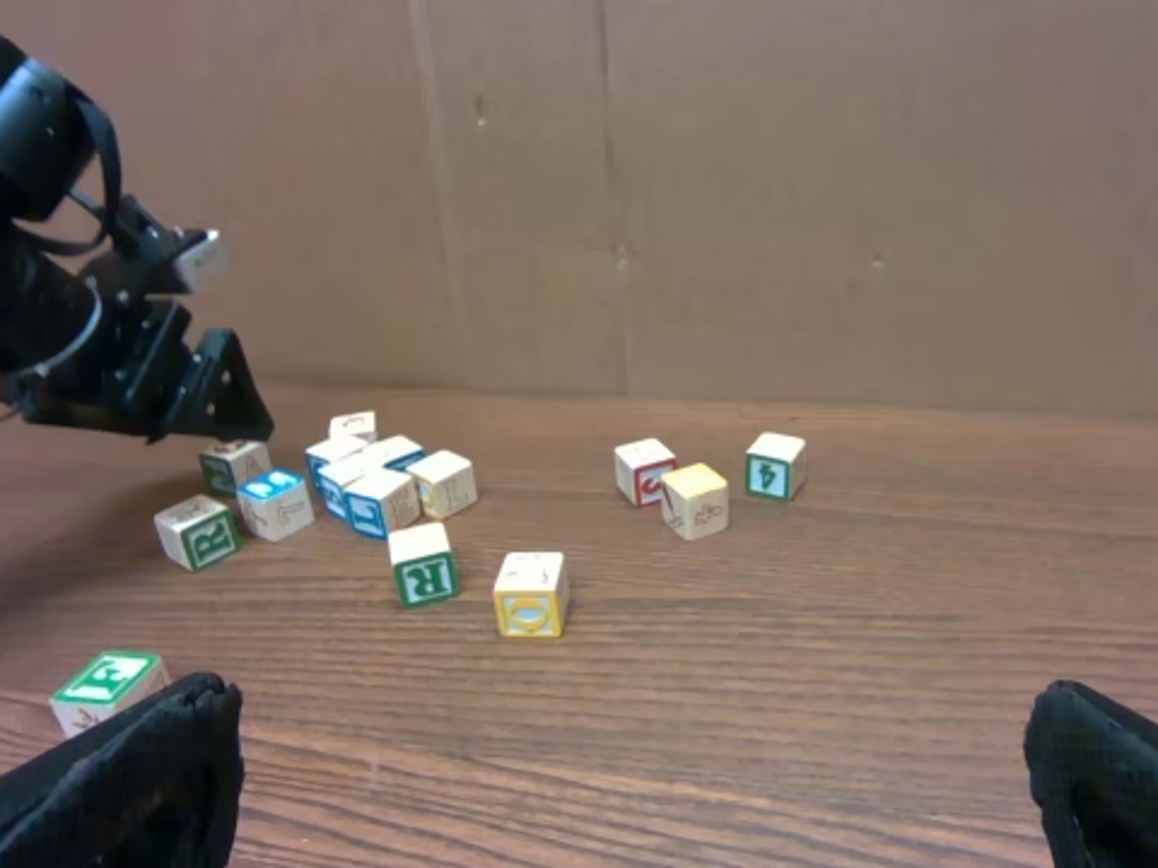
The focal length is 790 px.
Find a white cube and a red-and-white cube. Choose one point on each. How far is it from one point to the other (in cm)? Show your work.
White cube: pixel (271, 497), depth ≈ 46.7 cm
Red-and-white cube: pixel (642, 459), depth ≈ 48.2 cm
Difference across the image ≈ 22.3 cm
Depth difference = 48.2 − 46.7 = 1.5 cm
Distance = √(difference across the image² + depth difference²) = √(22.3² + 1.5²) = 22.4 cm
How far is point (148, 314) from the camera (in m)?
0.421
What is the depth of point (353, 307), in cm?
67.6
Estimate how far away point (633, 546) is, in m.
0.451
